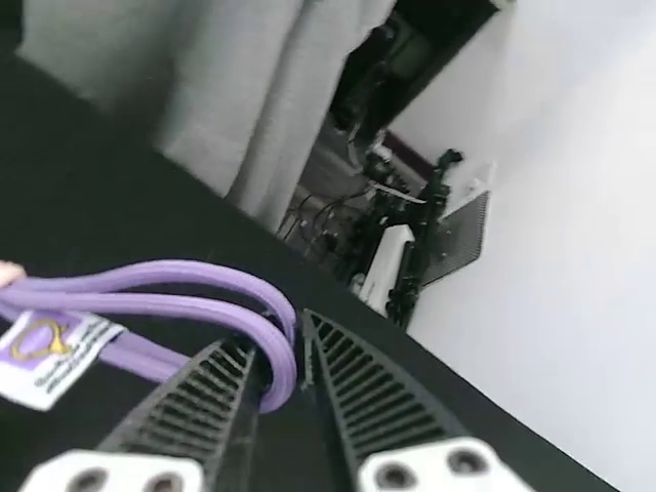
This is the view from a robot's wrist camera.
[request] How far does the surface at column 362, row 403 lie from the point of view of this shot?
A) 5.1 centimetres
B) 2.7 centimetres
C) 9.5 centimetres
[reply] C) 9.5 centimetres
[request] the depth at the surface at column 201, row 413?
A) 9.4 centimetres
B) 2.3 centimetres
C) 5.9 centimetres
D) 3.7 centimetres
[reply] A) 9.4 centimetres
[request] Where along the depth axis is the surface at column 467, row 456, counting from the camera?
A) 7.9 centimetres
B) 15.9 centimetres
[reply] A) 7.9 centimetres
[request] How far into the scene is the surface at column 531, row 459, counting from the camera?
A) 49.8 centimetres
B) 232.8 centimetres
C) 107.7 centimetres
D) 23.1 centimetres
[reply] A) 49.8 centimetres
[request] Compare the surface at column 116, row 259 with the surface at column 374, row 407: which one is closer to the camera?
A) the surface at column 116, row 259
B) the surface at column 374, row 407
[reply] B) the surface at column 374, row 407
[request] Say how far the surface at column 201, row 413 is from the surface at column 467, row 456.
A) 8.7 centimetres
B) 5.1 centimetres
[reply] B) 5.1 centimetres
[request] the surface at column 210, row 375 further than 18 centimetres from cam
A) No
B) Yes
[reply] A) No
